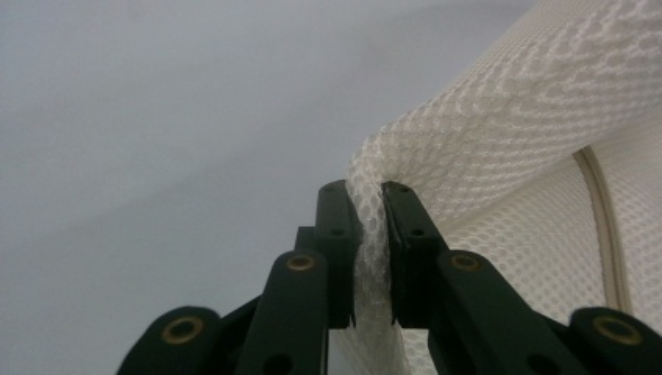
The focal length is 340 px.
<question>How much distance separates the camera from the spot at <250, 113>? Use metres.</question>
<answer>0.208</answer>
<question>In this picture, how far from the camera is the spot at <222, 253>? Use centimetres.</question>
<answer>17.0</answer>
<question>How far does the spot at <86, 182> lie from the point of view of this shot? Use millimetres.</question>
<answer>165</answer>
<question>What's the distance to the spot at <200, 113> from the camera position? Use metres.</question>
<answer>0.198</answer>
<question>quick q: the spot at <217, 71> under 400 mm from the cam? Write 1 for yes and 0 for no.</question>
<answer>1</answer>
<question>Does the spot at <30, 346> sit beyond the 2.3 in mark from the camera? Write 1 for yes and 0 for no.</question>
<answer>1</answer>
